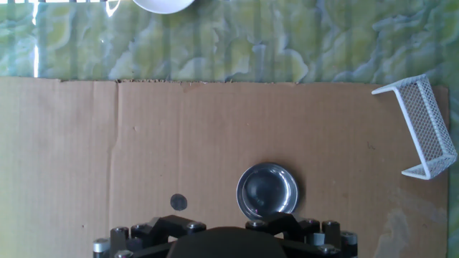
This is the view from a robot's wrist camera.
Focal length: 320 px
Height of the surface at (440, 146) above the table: 42 mm.
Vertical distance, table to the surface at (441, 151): 42 mm.
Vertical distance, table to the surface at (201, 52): 0 mm.
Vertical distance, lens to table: 410 mm.
